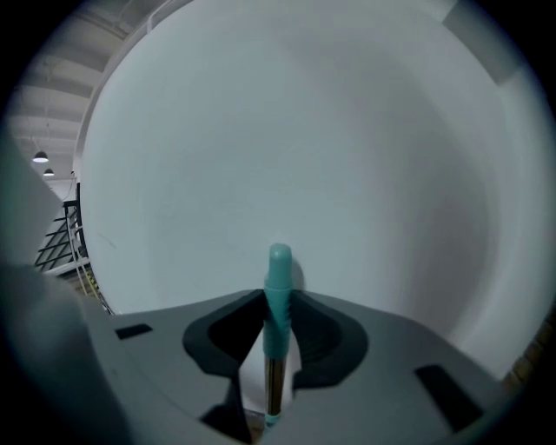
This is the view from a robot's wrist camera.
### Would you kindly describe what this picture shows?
A fisheye view shows a gripper with black fingertips holding a teal, pen-like object in front of a large, plain white surface, with ceiling lamps visible at the left edge.

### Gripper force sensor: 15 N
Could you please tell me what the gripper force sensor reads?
15 N

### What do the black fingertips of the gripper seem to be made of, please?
Probably rubber or plastic

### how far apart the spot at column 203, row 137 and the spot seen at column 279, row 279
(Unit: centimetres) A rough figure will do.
15

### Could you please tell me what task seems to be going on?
Gripping a pen or marker

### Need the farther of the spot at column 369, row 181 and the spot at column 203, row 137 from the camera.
spot at column 203, row 137

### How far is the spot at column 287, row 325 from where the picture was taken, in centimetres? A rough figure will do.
10

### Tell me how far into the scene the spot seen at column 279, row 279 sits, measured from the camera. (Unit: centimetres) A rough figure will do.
10

